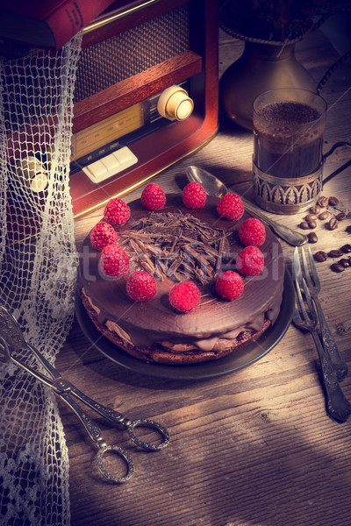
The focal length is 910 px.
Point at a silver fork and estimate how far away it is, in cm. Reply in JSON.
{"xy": [322, 320], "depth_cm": 79.0}
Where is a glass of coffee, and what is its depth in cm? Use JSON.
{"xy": [288, 149], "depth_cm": 86.3}
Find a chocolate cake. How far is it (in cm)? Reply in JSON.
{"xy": [179, 262], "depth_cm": 77.3}
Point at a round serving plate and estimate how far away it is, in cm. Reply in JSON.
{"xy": [202, 367], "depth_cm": 74.3}
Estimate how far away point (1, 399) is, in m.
0.753
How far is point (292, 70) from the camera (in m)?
0.954
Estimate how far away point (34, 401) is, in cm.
75.4
